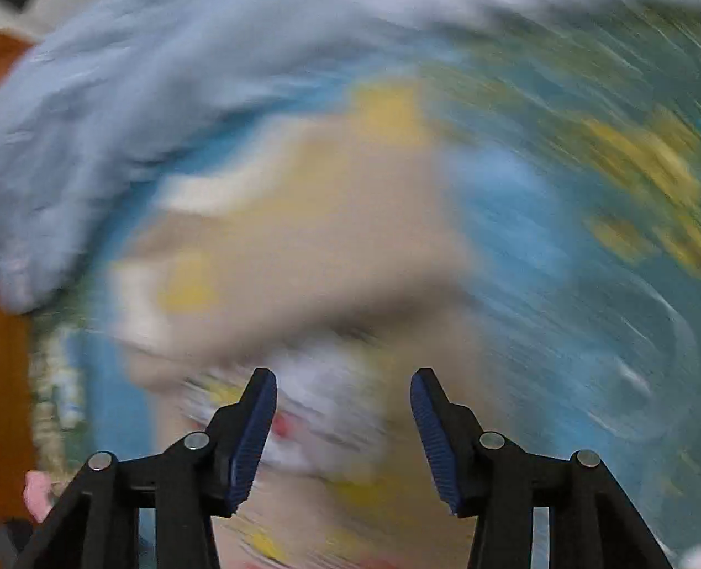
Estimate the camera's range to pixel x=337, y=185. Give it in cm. 25.2 centimetres
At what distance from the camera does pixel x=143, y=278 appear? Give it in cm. 35.7 centimetres
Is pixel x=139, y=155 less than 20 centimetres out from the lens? no
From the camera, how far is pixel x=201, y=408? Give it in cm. 27.8 centimetres
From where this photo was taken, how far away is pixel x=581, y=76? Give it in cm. 17.8 centimetres
